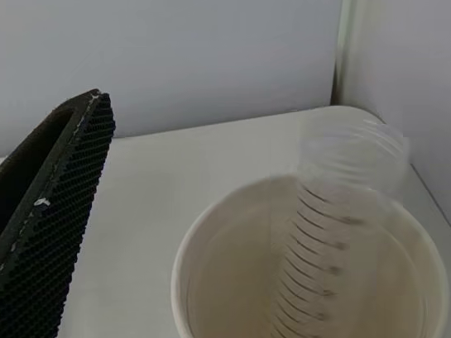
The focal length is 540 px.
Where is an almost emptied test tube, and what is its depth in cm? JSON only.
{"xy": [353, 151], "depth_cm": 31.0}
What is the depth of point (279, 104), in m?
0.368
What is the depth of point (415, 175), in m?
0.307
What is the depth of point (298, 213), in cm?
17.5
